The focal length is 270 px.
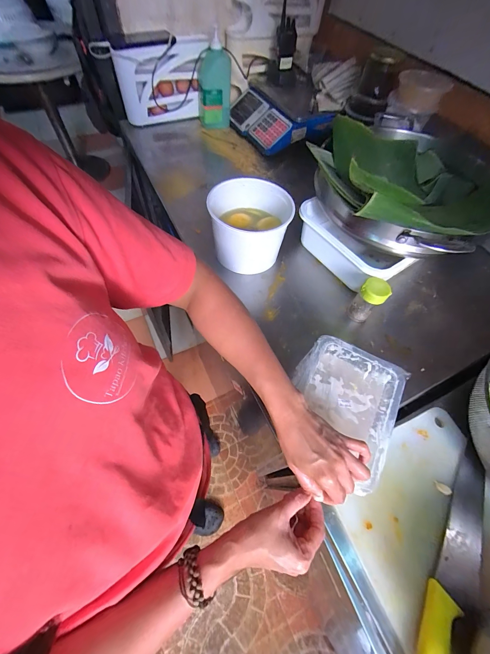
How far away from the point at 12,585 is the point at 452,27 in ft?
3.48

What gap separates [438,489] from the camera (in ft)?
1.35

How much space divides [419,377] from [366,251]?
30.0 centimetres

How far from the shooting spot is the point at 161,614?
0.26 m

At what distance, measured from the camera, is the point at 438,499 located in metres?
0.40

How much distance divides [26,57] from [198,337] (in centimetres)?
150.3

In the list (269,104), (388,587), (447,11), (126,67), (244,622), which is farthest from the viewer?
(244,622)

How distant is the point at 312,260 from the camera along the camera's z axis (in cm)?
59.9

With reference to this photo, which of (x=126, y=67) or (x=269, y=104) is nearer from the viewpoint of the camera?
(x=126, y=67)

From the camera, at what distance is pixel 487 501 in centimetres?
41.1

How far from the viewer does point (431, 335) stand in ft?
1.70

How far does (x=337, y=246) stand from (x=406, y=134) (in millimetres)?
341

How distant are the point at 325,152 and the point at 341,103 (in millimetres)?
336

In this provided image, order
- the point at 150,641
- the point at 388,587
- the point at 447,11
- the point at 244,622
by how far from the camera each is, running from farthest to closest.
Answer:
the point at 244,622, the point at 447,11, the point at 388,587, the point at 150,641

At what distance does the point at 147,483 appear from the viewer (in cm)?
24.1

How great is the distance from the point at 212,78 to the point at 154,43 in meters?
0.15

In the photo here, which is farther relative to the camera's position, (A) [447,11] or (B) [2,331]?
(A) [447,11]

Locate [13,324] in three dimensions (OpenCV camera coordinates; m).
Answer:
(-0.128, -0.001, 0.150)

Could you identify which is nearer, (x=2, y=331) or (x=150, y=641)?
(x=2, y=331)

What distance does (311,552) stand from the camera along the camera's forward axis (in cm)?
29.3

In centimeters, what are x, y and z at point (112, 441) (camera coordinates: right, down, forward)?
(-9.6, 8.3, 19.8)

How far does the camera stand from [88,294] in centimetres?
20.6

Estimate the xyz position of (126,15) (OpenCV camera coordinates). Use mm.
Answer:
(-283, -745, 652)
